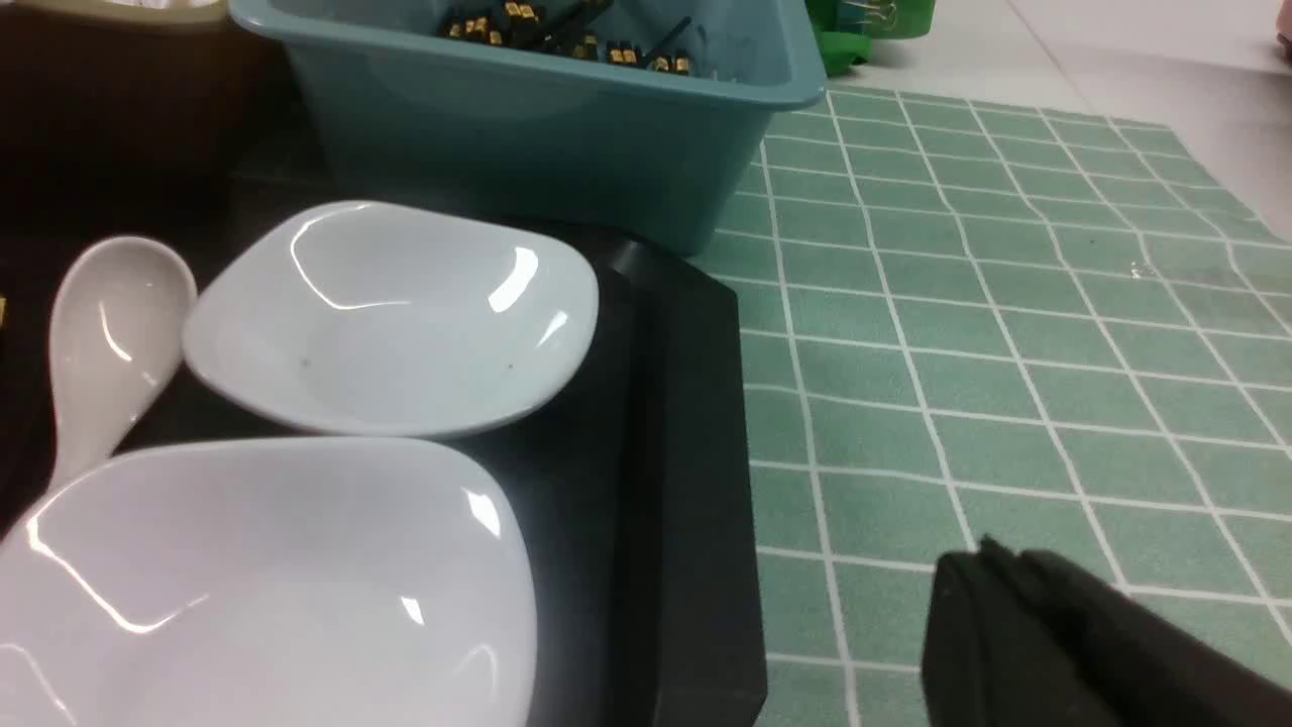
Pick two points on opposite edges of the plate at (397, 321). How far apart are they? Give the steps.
Actual size ≈ 13.1 cm
Edges: (205, 290), (582, 360)
Size in the image = √((582 - 205)² + (360 - 290)²) = 383 px
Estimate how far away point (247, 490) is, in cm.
26.0
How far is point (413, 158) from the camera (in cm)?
39.5
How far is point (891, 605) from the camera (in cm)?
29.6
